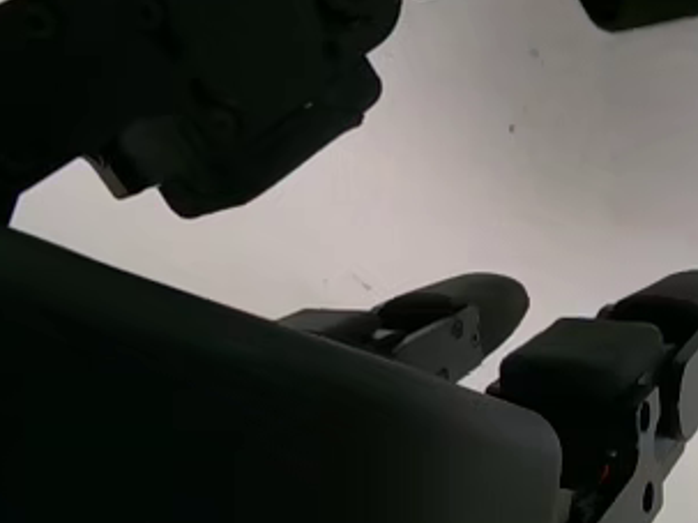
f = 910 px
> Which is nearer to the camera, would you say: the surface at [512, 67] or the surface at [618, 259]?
the surface at [512, 67]
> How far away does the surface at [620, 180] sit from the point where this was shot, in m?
approximately 0.280 m
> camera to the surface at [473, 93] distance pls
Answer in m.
approximately 0.276 m
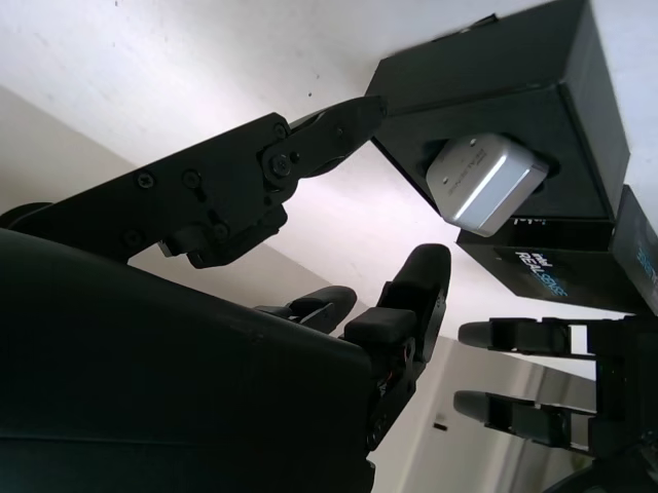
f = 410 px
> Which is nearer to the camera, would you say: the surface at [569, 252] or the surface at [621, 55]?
the surface at [621, 55]
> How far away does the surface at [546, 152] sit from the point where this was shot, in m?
approximately 0.152 m
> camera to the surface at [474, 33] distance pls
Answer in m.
approximately 0.155 m
